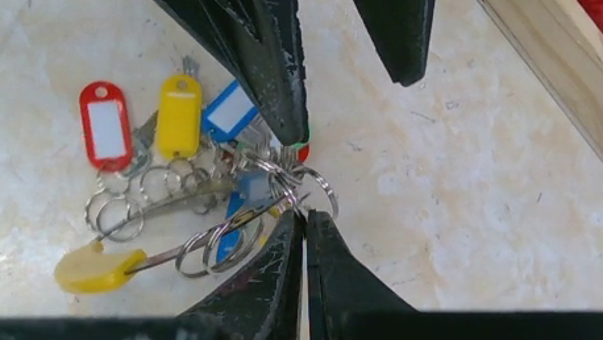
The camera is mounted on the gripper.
> If the yellow-tagged key at [181, 100] were moved to the opposite side of the gripper, would it then be to the left of the gripper from the camera's view?
No.
> Which half of the photo would you search to find the red tag at [104, 116], left or right?
Left.
